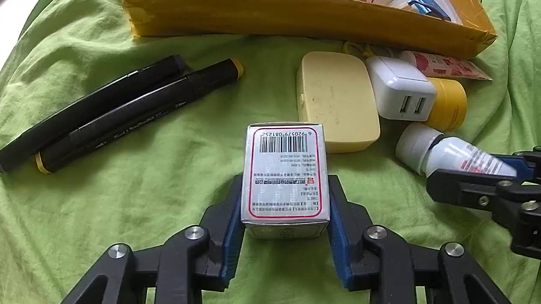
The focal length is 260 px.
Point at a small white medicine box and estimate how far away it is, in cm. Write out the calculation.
Pixel: (285, 172)
Edges: (242, 180), (328, 179)
Size in pixels = sqrt((328 - 242)^2 + (180 - 179)^2) = 86 px
Actual size: about 3.4 cm
Depth = focal length * actual size / size in pixels = 260 * 3.4 / 86 = 10.3 cm
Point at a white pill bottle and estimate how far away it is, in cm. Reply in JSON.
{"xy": [448, 155], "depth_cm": 12.8}
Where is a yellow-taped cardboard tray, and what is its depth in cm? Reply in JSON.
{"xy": [298, 14], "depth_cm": 16.0}
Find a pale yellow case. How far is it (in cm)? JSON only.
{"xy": [336, 100], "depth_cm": 14.8}
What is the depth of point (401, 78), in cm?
14.6
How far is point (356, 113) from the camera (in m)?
0.147
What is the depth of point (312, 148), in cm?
11.0
